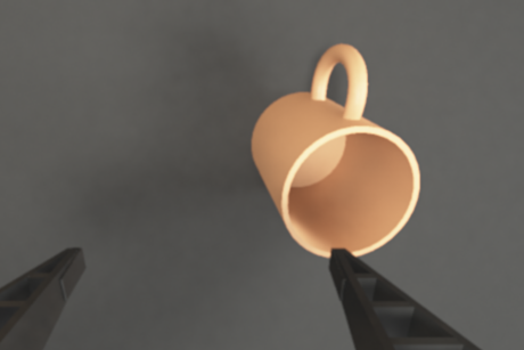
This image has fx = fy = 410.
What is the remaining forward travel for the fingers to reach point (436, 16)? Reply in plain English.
22.3 centimetres along the approach axis.
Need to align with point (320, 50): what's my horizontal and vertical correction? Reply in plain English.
Adjust 7.0 centimetres to the right and 4.4 centimetres up.
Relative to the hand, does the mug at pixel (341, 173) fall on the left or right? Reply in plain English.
Right for the mug at pixel (341, 173).
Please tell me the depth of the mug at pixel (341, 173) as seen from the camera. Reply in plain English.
Depth: 32.5 centimetres.
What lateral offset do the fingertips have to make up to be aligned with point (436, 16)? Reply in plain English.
For point (436, 16): 15.5 centimetres to the right.
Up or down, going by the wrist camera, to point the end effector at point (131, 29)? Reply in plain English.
Camera frame says up.
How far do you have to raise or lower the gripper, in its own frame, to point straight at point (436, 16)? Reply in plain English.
Around 6.6 centimetres up, I think.
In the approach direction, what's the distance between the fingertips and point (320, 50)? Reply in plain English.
Around 21.2 centimetres forward.
